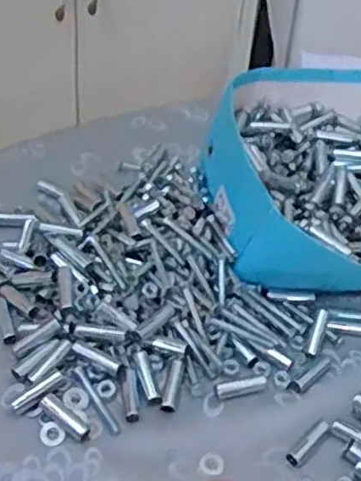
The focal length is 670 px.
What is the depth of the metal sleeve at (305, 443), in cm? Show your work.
Edges: (328, 421), (289, 464)
Physical span ~ 4.0 cm
Apparent span = sqrt((328 - 289)**2 + (464 - 421)**2) = 58 px
Depth = focal length * physical span / apparent span = 670 * 4.0 / 58 = 46.2 cm
